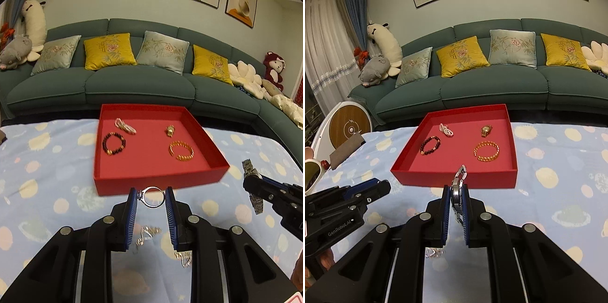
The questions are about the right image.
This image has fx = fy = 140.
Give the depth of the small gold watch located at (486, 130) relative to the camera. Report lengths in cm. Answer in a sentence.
The range from the camera to the small gold watch located at (486, 130) is 35.5 cm.
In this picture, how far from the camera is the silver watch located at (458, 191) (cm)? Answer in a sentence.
Relative to the camera, the silver watch located at (458, 191) sits at a depth of 11.5 cm.
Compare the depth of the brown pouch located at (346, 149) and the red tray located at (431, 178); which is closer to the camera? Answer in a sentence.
In the comparison between the brown pouch located at (346, 149) and the red tray located at (431, 178), the closer to the camera is the red tray.
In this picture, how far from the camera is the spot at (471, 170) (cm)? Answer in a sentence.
From the viewpoint of this photo, the spot at (471, 170) is 29.0 cm away.
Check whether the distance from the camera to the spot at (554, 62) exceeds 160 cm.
nope
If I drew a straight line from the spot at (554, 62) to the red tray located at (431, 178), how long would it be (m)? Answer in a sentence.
The real-world distance between the spot at (554, 62) and the red tray located at (431, 178) is approximately 1.238 m.
